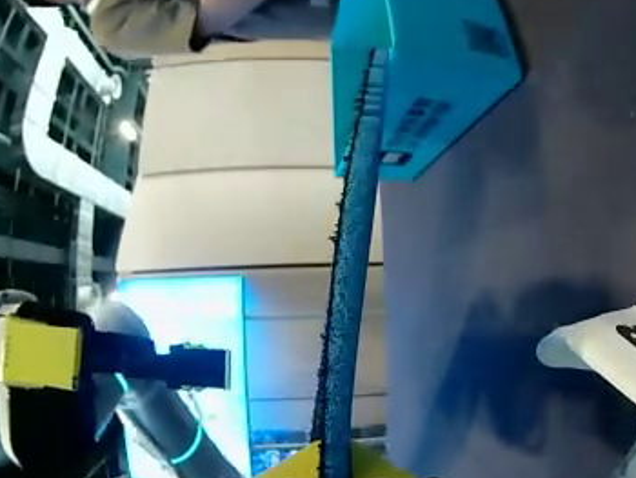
> If I'm looking through this camera, how far away is the surface at <282, 191>?
[1] 1.12 m
[2] 2.15 m
[3] 0.31 m
[4] 0.58 m
[2] 2.15 m
> If I'm looking through this camera, how far away is the surface at <233, 284>?
[1] 2.90 m
[2] 1.08 m
[3] 1.77 m
[3] 1.77 m
> If I'm looking through this camera, how far away is the surface at <560, 73>?
[1] 0.14 m
[2] 0.27 m
[2] 0.27 m
> If I'm looking through this camera, how far away is the surface at <315, 133>?
[1] 2.28 m
[2] 13.25 m
[3] 7.37 m
[4] 4.10 m
[1] 2.28 m
> If I'm looking through this camera, how far away is the surface at <564, 100>?
[1] 0.27 m
[2] 0.44 m
[1] 0.27 m
> If I'm looking through this camera, how far away is the surface at <253, 186>?
[1] 0.57 m
[2] 4.16 m
[3] 1.11 m
[4] 2.15 m
[4] 2.15 m
> Could you estimate how far the surface at <39, 253> is from the camera?
[1] 2.76 m
[2] 11.24 m
[3] 7.04 m
[4] 4.41 m
[4] 4.41 m
> Checking: how far is the surface at <564, 100> from the surface at <315, 133>?
[1] 2.08 m
[2] 0.95 m
[1] 2.08 m
